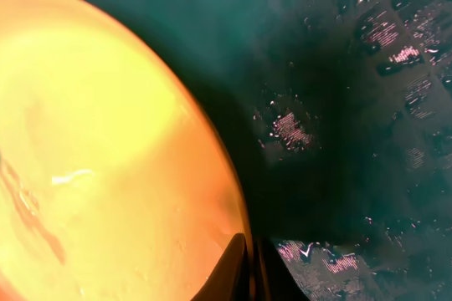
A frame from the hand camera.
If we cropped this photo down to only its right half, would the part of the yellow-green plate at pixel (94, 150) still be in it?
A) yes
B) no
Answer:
B
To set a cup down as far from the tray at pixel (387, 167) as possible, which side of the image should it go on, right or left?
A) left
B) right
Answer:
A
